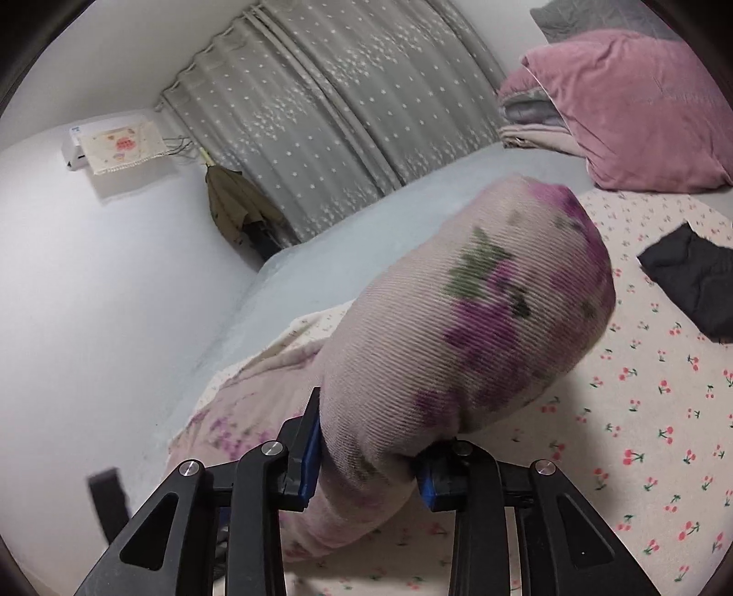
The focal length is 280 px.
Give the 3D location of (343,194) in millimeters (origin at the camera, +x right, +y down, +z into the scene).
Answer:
(-198, -1045, 2124)

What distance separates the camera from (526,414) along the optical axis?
0.196 m

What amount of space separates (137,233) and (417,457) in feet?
6.910

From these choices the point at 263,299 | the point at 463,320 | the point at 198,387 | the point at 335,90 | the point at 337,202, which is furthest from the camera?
the point at 337,202

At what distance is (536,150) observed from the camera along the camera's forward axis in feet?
2.428

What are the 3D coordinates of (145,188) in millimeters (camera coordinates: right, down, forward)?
(-1656, -1003, 1445)

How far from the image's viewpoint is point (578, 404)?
0.172 meters

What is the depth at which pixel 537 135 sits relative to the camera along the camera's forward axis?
0.679 meters

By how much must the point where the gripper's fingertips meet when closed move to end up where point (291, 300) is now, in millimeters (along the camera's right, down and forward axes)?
(-233, -105, 712)

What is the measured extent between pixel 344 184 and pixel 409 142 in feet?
2.032

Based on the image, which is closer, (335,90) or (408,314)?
(408,314)

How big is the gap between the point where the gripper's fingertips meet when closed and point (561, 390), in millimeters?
171

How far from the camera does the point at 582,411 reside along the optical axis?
0.165 metres

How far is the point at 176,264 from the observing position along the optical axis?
1624 mm

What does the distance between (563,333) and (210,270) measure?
2.256 meters

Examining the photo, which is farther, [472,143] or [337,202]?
[337,202]

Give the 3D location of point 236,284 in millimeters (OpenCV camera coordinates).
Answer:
(-1060, -310, 2100)

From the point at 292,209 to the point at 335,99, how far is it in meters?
1.007

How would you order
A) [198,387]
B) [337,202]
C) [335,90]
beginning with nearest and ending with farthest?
1. [198,387]
2. [335,90]
3. [337,202]

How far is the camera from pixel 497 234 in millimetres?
62

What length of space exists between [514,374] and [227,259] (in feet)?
7.869

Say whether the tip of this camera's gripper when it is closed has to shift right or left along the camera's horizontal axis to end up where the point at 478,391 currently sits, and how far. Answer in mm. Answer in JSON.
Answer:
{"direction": "right", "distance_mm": 26}

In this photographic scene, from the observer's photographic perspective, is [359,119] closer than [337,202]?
Yes

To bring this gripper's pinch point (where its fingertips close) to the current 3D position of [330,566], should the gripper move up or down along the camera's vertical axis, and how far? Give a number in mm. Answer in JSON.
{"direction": "down", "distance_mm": 173}

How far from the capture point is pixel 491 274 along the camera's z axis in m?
0.061

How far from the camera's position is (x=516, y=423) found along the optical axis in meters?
0.197

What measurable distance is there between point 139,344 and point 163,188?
4.194ft
